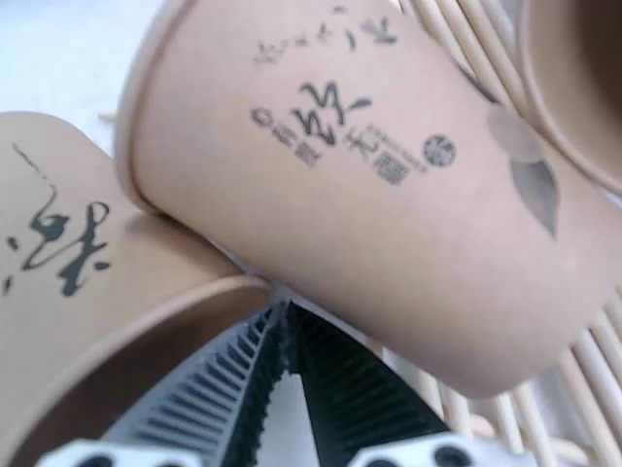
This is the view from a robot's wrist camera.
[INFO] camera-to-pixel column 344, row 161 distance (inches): 3.2
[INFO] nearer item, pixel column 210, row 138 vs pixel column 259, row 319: pixel column 210, row 138
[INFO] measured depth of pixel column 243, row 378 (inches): 3.8
